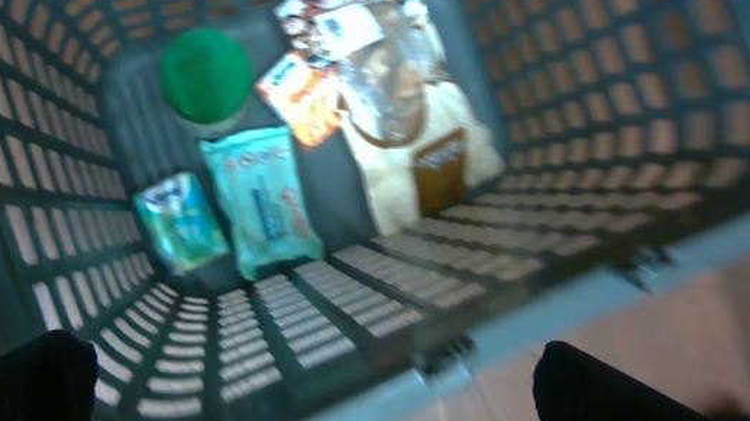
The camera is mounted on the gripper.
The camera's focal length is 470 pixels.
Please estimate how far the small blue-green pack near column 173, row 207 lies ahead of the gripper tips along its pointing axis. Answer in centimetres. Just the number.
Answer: 26.8
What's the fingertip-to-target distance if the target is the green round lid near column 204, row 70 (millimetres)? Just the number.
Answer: 284
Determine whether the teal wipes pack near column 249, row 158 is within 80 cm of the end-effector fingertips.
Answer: yep
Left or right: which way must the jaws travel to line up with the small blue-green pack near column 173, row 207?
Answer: left
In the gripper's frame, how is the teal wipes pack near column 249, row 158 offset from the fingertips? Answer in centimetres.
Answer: 5.3 left, 7.7 down and 30.6 forward
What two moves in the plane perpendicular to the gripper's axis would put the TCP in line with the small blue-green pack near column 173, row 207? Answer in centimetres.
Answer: 11.3 left and 10.5 down
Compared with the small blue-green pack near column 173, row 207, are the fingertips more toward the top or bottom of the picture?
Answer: bottom
